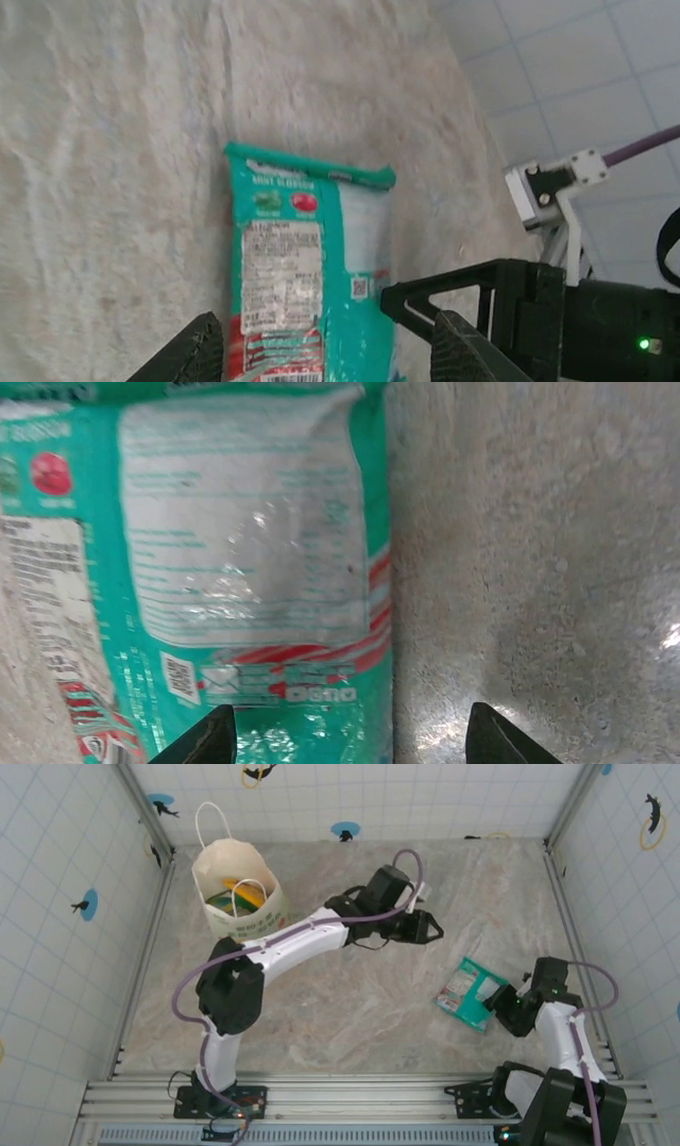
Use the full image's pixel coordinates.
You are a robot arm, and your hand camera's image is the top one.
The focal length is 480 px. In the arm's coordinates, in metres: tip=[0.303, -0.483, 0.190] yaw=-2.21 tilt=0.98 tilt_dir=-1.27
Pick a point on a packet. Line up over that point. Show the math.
Packet: at (304, 293)
Going straight down, the gripper lands at: (84, 317)
Offset right in the image: about 0.105 m
Offset up in the image: about 0.011 m
Image right, in the arm's axes = (cos(yaw), sin(yaw)) = (cos(-2.21), sin(-2.21)) = (-0.597, -0.803)
Image up, in the arm's axes = (-sin(yaw), cos(yaw)) = (0.803, -0.597)
Move = offset right * image right + offset up * image up = 0.105 * (-0.597, -0.803) + 0.011 * (0.803, -0.597) = (-0.054, -0.091) m
New position = tip + move = (0.303, -0.483) + (-0.054, -0.091) = (0.249, -0.574) m
Distance to move = sqrt((-0.054)^2 + (-0.091)^2) = 0.106 m
Lined up before the move (within 0.02 m)? 0.106 >= 0.02, so no
